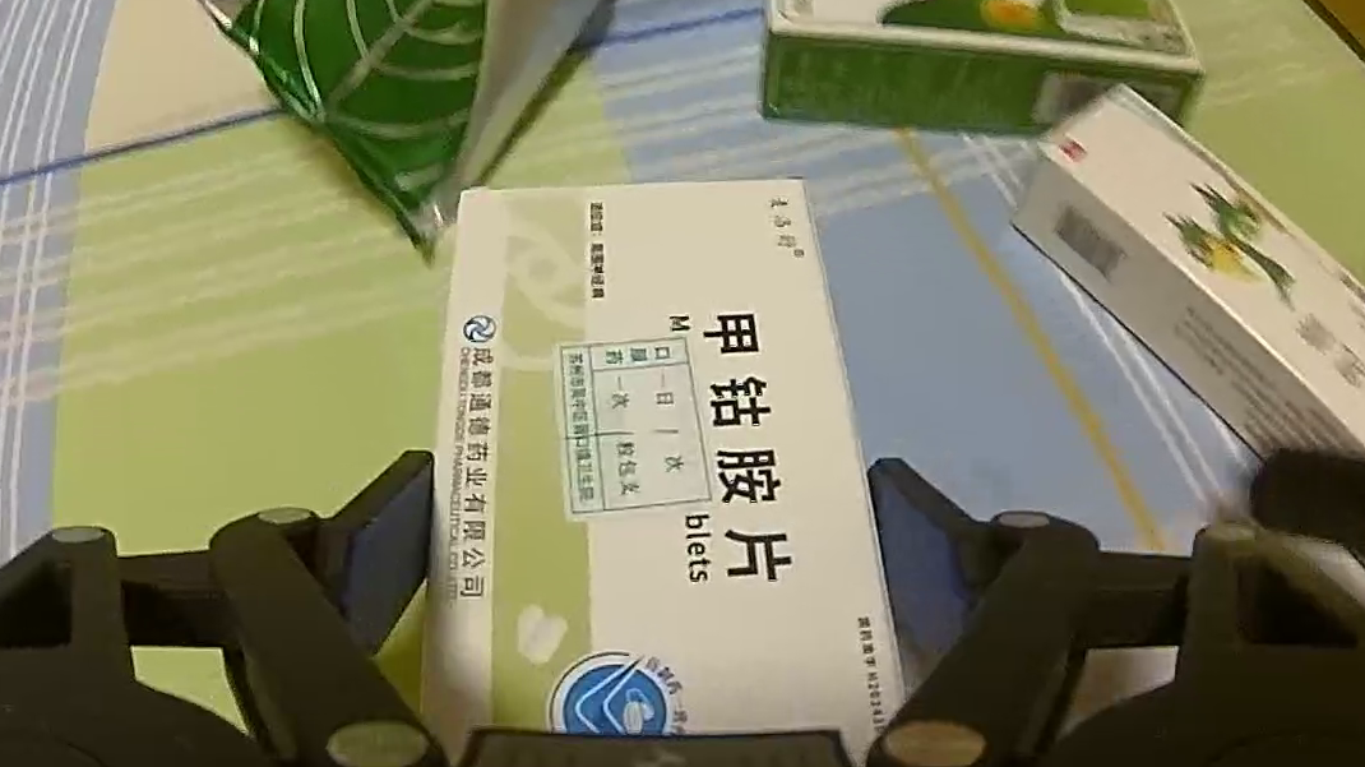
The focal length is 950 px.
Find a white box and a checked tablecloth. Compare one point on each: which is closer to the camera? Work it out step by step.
White box: at (665, 434), depth ~ 14.2 cm
Checked tablecloth: at (26, 141), depth ~ 23.7 cm
Comparison: 14.2 < 23.7
Closer: white box
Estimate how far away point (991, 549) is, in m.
0.101
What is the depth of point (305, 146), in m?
0.234
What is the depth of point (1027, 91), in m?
0.222
